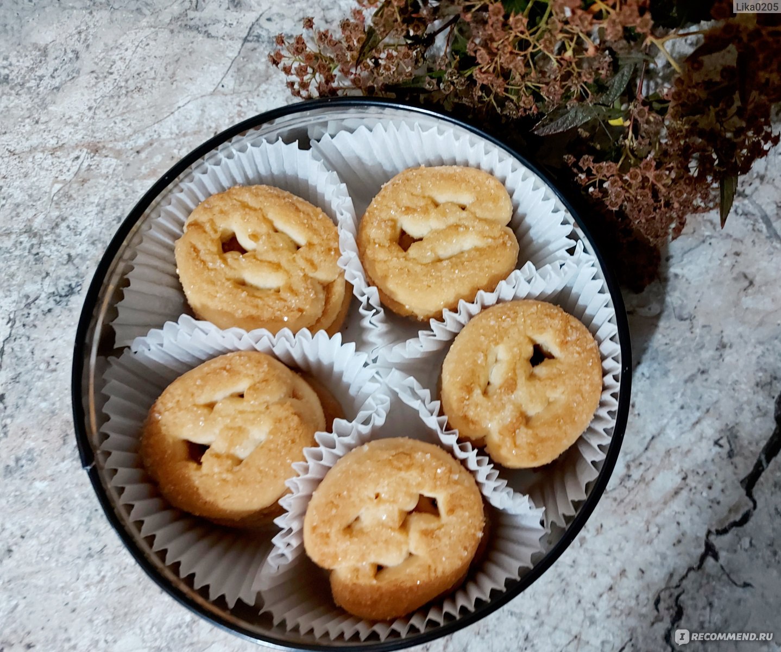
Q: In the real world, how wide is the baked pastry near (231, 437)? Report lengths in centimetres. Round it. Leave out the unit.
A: 6
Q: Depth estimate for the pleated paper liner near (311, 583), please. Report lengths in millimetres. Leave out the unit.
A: 307
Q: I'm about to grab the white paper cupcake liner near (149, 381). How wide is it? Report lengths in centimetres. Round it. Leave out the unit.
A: 8
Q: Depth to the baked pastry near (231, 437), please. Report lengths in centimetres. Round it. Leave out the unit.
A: 30
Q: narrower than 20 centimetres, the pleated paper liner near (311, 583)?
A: yes
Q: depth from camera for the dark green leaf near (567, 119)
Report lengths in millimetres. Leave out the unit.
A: 297
